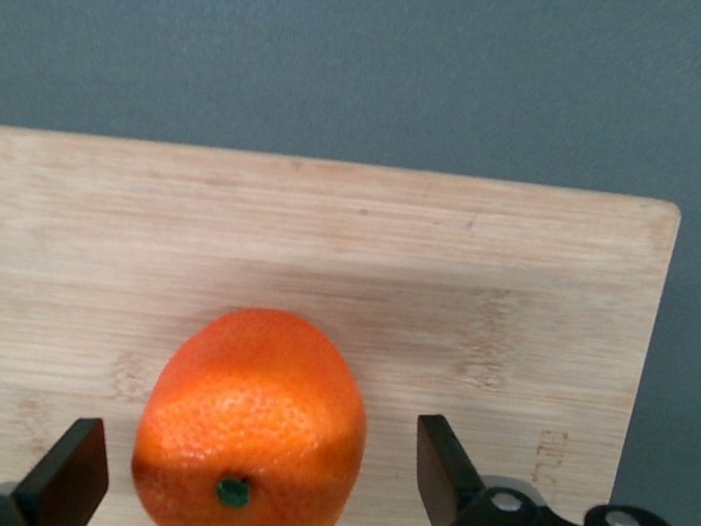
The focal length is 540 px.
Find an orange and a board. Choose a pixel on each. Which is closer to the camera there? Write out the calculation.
Orange: pixel (248, 451), depth ≈ 13.1 cm
Board: pixel (32, 269), depth ≈ 18.4 cm
Depths: 13.1 < 18.4
Closer: orange
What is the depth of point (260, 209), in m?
0.178
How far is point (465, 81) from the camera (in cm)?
18.1
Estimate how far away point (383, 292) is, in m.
0.182
